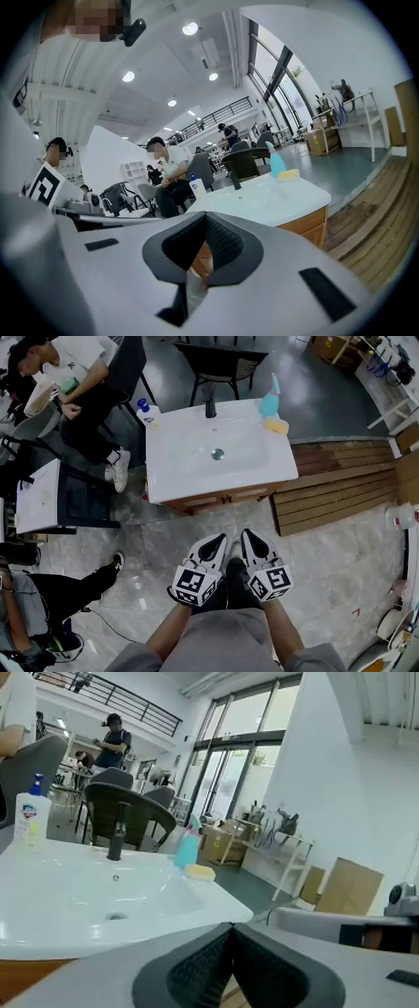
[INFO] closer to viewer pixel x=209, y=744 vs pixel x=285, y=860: Pixel x=285, y=860
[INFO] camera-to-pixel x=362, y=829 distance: 1.7m
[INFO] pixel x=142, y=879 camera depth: 0.5m
